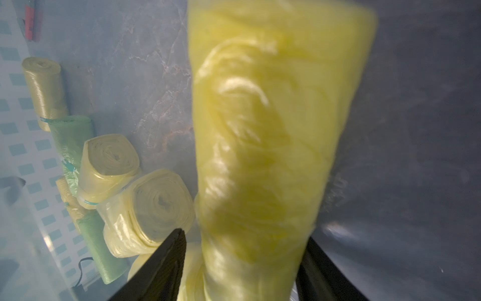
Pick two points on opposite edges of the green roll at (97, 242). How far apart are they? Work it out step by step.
Actual span ≈ 14.2 cm
Edge pixels: (82, 218), (119, 277)
Span in the image = √((119 - 82)² + (277 - 218)²) = 70 px
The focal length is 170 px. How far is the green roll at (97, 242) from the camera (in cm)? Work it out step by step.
Depth = focal length × actual span / span in the image = 170 × 14.2 / 70 = 34.5 cm
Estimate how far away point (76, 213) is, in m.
0.381
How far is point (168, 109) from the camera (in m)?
0.150
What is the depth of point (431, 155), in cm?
6.1
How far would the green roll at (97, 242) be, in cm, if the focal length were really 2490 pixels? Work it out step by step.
Depth = focal length × actual span / span in the image = 2490 × 14.2 / 70 = 505.1 cm
